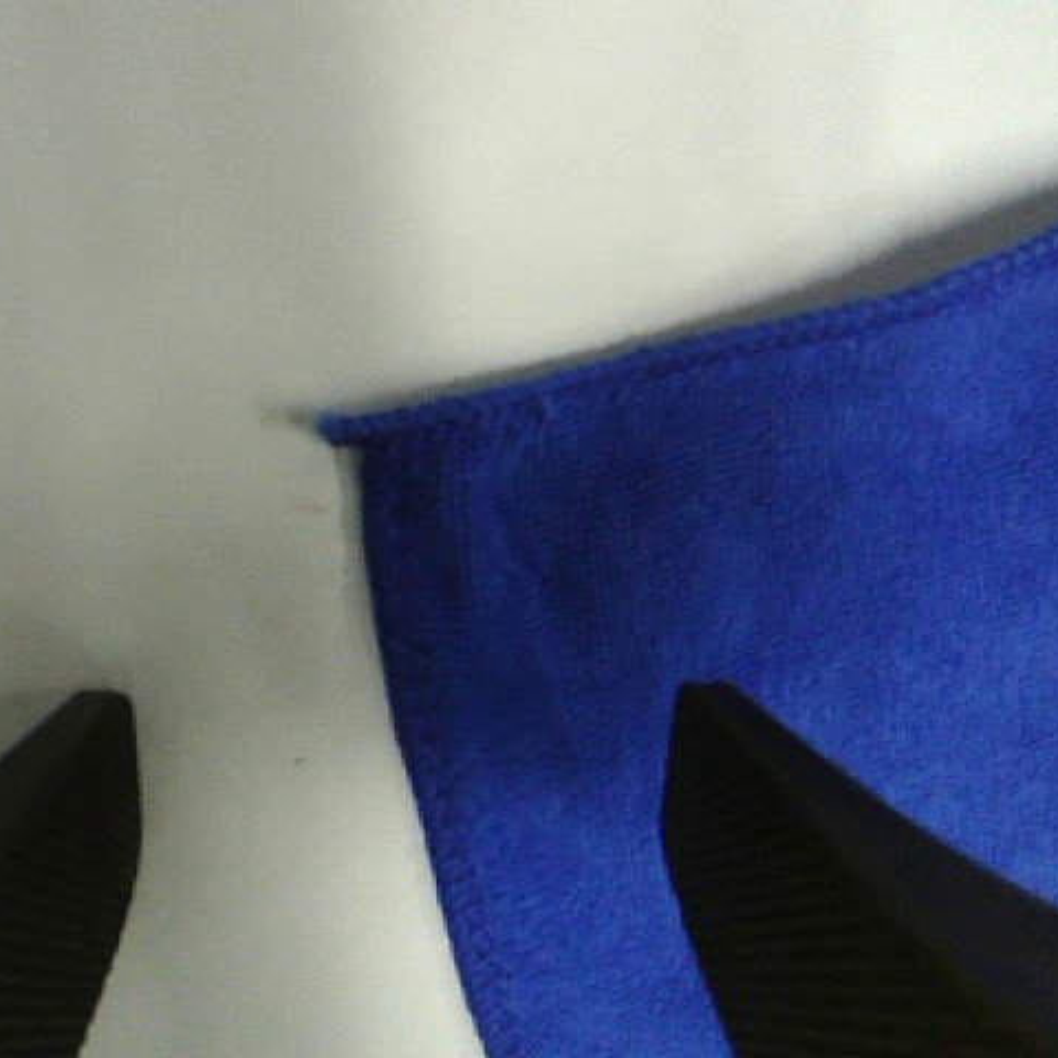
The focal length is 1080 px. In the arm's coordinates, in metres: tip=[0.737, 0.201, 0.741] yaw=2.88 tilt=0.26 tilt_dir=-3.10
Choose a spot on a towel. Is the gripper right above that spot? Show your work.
Towel: pixel (834, 512)
Going straight down, the gripper lands at: (370, 716)
Error right in the picture ~ 0.059 m
Error up in the picture ~ 0.023 m
Picture right, in the arm's axes = (cos(yaw), sin(yaw)) = (cos(2.88), sin(2.88)) = (-0.966, 0.259)
Picture up, in the arm's axes = (-sin(yaw), cos(yaw)) = (-0.259, -0.966)
Move = error right * picture right + error up * picture up = 0.059 * (-0.966, 0.259) + 0.023 * (-0.259, -0.966) = (-0.063, -0.007) m
Target = tip + move = (0.737, 0.201) + (-0.063, -0.007) = (0.674, 0.194) m
Length of the move = sqrt((-0.063)**2 + (-0.007)**2) = 0.063 m
Lined up (within 0.02 m)? 0.063 >= 0.02, so no
